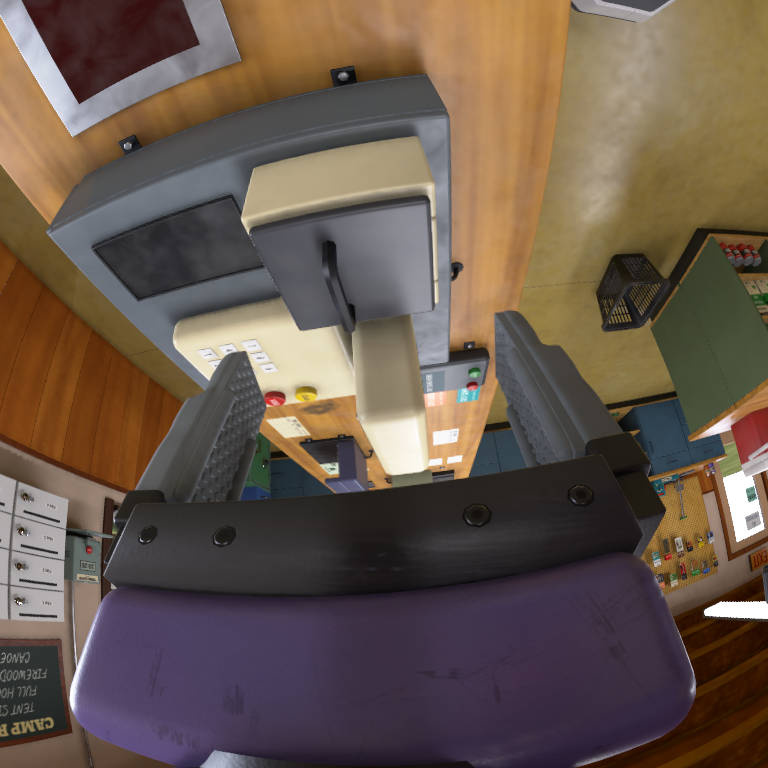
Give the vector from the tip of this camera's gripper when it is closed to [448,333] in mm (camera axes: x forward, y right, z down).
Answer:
(359, 88, -57)

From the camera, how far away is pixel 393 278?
291mm

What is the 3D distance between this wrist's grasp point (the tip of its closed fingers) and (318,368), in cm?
33.6

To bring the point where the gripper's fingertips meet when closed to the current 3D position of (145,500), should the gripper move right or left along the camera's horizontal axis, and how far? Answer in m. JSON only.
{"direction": "left", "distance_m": 0.054}

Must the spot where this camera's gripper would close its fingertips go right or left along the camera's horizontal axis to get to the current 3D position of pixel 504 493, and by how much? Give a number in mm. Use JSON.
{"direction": "right", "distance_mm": 24}

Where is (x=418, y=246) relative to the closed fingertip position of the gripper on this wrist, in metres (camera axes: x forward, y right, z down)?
(0.110, 0.028, -0.086)

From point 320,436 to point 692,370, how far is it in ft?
6.931

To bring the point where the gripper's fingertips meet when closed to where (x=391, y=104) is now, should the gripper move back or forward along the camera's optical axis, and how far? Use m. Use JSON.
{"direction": "forward", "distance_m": 0.107}

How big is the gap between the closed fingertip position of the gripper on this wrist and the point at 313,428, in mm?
912

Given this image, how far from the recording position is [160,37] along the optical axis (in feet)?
0.693

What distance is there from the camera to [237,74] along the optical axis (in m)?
0.268

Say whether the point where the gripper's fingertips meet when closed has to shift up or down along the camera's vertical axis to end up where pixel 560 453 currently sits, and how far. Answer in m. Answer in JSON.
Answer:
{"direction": "down", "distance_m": 0.024}

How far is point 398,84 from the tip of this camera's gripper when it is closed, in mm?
282

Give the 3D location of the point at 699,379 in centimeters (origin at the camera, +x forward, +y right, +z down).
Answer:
(177.9, 179.2, -2.6)

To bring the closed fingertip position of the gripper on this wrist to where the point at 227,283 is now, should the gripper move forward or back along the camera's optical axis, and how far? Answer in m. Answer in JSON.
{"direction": "forward", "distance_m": 0.231}

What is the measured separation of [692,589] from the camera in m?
3.141

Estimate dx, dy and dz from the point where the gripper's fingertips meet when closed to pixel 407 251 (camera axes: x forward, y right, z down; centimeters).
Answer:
(11.4, 2.1, -8.3)

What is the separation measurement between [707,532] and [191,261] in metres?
5.306

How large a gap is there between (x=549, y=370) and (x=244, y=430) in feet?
0.340

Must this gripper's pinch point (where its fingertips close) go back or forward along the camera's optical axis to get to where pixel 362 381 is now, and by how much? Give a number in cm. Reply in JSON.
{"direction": "forward", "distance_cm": 19.7}
